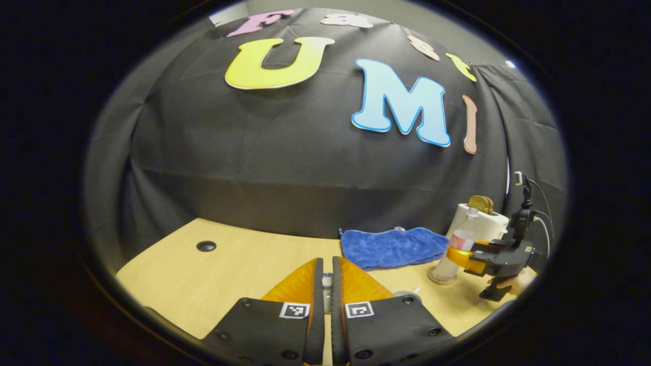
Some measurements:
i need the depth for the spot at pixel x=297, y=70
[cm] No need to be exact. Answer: ~34 centimeters.
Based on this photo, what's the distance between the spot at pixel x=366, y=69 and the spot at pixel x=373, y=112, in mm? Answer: ~187 millimeters.
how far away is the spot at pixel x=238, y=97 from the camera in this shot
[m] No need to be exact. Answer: ~0.35 meters.
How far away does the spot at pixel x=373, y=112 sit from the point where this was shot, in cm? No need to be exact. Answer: ~42 centimeters.
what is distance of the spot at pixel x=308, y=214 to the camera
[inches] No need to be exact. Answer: ~18 inches.
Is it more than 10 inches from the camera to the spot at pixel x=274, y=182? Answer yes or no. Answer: Yes.
